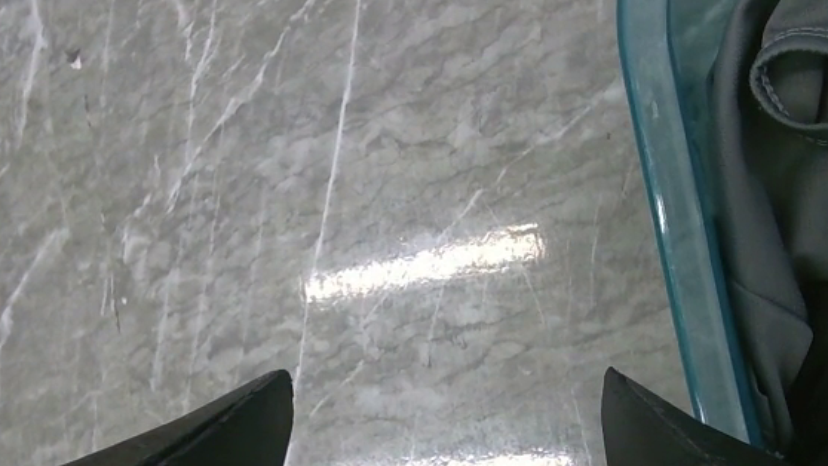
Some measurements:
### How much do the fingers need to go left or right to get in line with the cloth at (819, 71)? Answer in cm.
11.0 right

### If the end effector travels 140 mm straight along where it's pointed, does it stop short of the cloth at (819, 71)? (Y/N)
N

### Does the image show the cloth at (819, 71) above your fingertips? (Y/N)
Y

